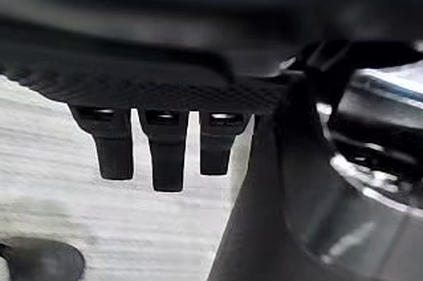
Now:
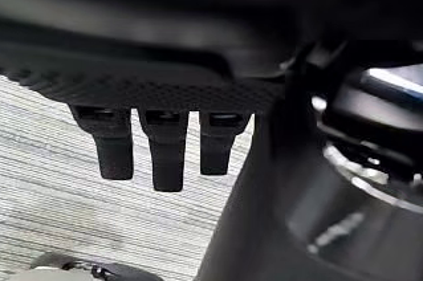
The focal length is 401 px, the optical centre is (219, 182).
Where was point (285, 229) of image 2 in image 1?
on the gripper
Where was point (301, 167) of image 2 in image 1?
on the gripper
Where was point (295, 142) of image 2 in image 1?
on the gripper
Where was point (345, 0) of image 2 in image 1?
on the gripper
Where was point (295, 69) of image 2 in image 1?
on the gripper
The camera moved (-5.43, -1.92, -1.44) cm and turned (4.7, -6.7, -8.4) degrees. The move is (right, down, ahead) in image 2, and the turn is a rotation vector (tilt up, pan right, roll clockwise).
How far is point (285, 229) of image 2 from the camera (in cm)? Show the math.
In image 1: it moves with the camera, so can't triangulate
Estimated depth ~ 6.5 cm
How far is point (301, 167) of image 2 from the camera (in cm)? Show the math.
In image 1: it moves with the camera, so can't triangulate
Estimated depth ~ 6.4 cm
